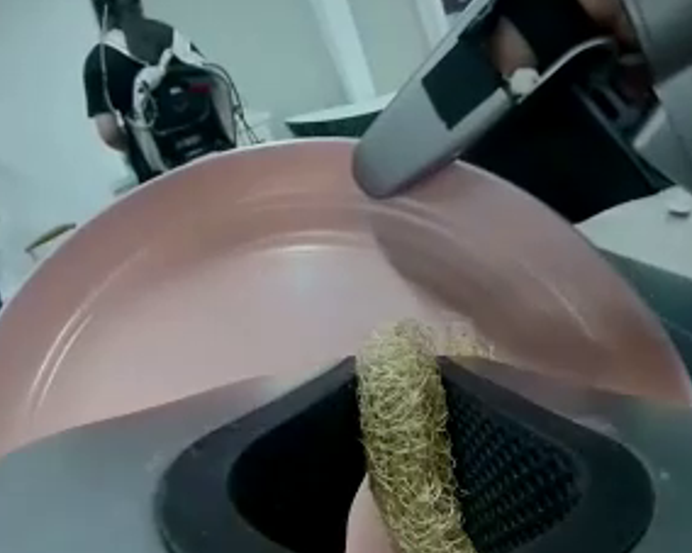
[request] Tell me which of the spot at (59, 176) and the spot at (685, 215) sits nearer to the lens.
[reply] spot at (685, 215)
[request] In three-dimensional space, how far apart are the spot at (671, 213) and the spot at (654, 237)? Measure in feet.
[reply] 0.7
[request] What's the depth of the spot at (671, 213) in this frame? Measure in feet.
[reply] 4.5
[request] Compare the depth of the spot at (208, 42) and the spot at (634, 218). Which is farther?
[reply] spot at (208, 42)
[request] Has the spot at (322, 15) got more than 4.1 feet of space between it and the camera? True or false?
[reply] true
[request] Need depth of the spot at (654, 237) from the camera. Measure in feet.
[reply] 4.3
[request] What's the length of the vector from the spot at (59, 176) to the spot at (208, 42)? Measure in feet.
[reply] 4.6
